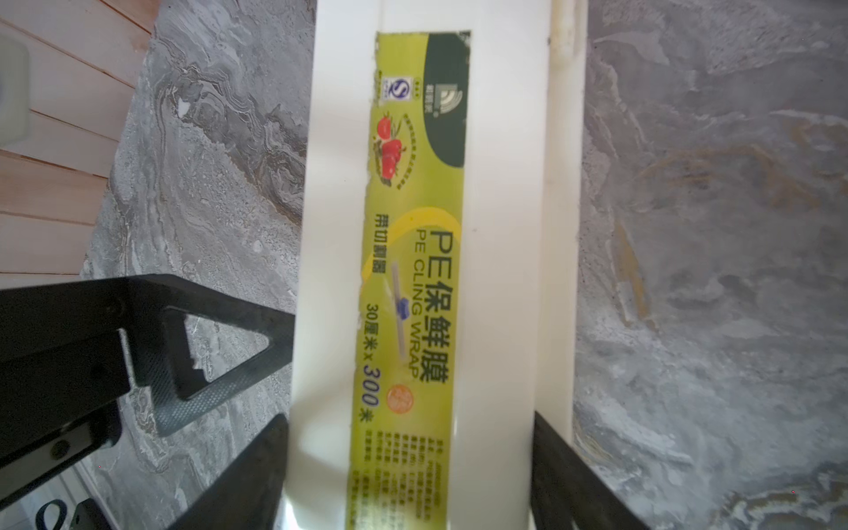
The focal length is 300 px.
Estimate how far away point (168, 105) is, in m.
0.32
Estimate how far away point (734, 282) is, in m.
0.14
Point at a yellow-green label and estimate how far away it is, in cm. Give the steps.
Location: (410, 300)
Opposite edges: (362, 277), (458, 283)
Apparent size = sqrt((458 - 362)^2 + (283 - 277)^2) = 96 px
Real size: about 2.8 cm
Depth = focal length * real size / apparent size = 300 * 2.8 / 96 = 8.8 cm
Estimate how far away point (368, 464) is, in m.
0.09
